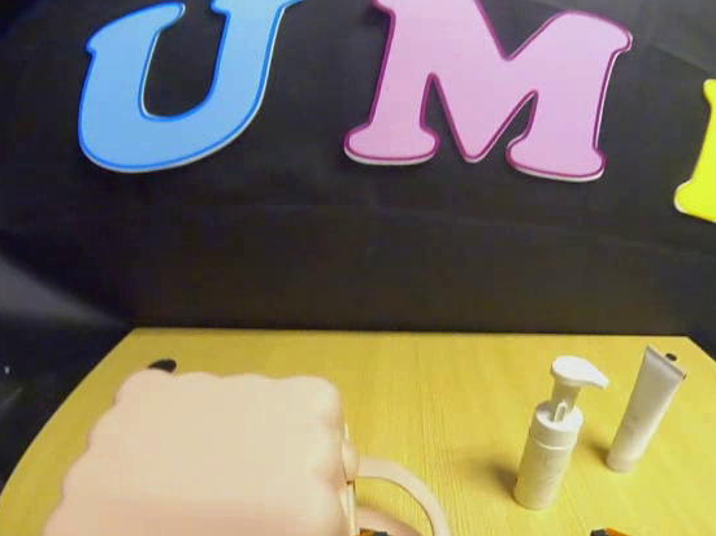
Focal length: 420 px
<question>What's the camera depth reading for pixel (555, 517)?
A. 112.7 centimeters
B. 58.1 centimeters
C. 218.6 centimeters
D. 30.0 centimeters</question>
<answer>D</answer>
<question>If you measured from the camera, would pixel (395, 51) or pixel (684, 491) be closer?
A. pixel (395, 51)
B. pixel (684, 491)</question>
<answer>B</answer>
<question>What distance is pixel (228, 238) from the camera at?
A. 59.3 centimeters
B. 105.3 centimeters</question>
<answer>A</answer>
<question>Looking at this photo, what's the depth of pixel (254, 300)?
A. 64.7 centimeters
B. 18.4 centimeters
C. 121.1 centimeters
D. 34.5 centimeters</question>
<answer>A</answer>
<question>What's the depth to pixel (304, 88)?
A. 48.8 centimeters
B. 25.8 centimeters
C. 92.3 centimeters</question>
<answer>A</answer>
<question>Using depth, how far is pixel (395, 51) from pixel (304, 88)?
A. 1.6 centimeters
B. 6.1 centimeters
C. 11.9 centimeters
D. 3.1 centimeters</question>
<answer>C</answer>
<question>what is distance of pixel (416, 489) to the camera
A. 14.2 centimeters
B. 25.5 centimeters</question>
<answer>B</answer>
